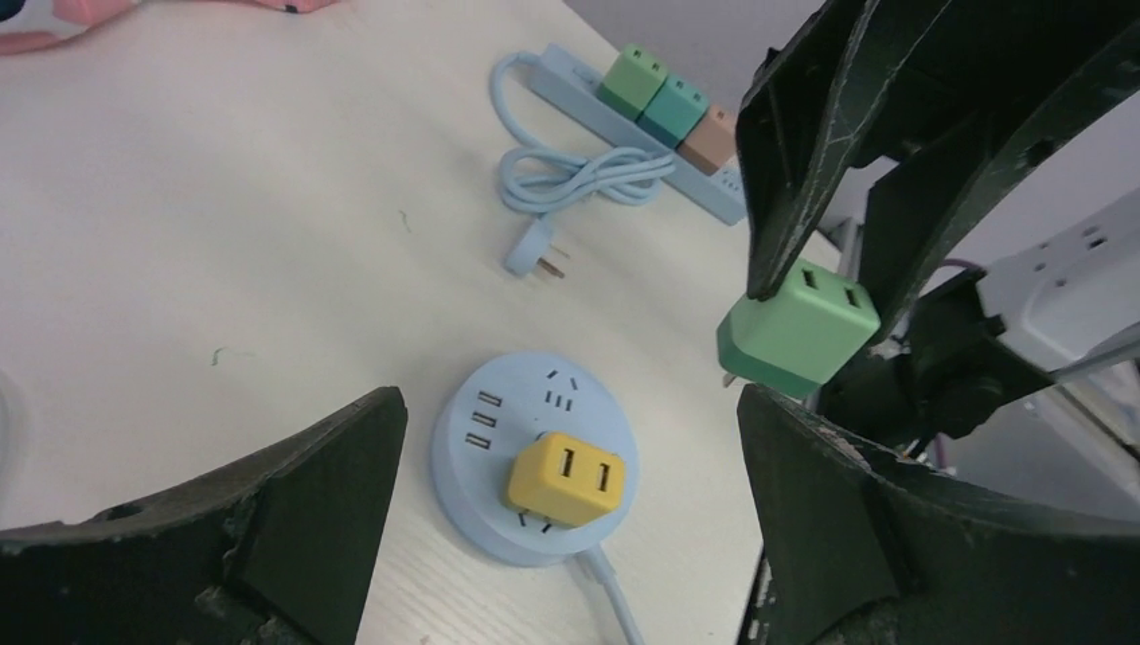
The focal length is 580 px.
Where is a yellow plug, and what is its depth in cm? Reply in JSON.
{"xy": [567, 476], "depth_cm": 24.3}
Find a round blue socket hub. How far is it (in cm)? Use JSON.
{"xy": [528, 395], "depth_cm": 30.6}
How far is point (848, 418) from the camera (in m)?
0.459
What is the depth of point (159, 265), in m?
0.274
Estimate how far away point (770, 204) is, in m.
0.210
